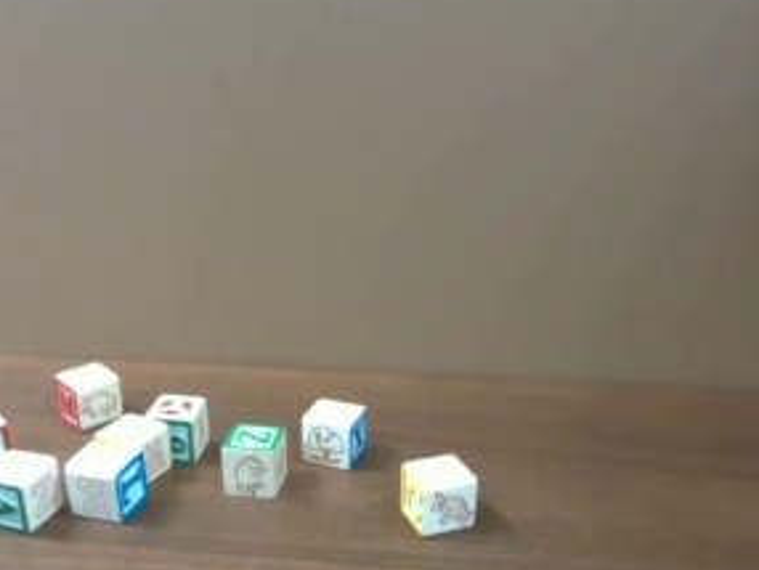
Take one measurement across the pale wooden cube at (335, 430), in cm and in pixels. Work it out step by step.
Actual size ≈ 3.9 cm
Endpoints: (335, 401), (335, 467)
Size in the image = 467 − 401 = 66 px
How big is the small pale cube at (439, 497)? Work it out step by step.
Actual size ≈ 3.9 cm
Endpoints: (439, 457), (439, 531)
Size in the image = 531 − 457 = 74 px
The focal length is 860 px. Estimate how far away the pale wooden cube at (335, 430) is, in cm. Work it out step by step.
Distance from the camera = focal length × actual size / size in the image = 860 × 3.9 / 66 = 50.8 cm
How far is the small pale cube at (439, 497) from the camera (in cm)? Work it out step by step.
Distance from the camera = focal length × actual size / size in the image = 860 × 3.9 / 74 = 45.3 cm
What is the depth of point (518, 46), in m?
0.538
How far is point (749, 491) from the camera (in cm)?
49.6
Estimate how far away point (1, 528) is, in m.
0.446
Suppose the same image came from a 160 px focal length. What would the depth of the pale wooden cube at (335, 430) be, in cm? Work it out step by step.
Distance from the camera = focal length × actual size / size in the image = 160 × 3.9 / 66 = 9.5 cm
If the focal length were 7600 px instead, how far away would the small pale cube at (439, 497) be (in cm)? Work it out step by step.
Distance from the camera = focal length × actual size / size in the image = 7600 × 3.9 / 74 = 400.5 cm
